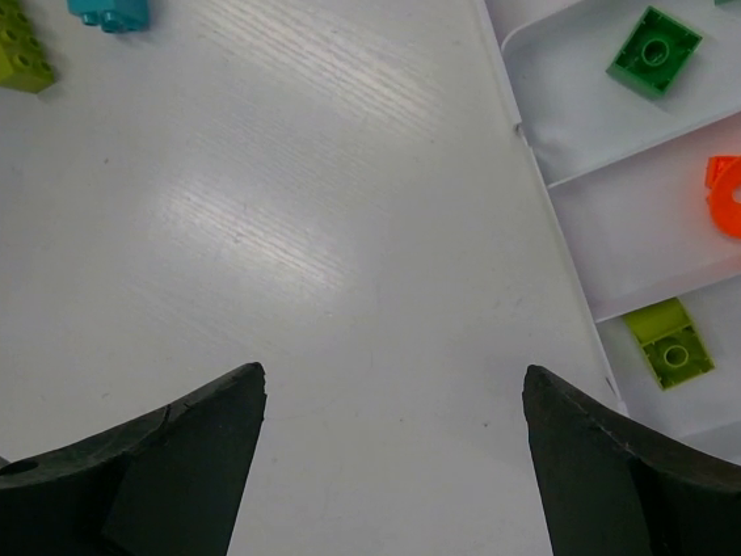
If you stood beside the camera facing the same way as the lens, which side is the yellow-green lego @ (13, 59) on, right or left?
left
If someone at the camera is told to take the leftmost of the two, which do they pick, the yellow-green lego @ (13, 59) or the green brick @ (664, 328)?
the yellow-green lego
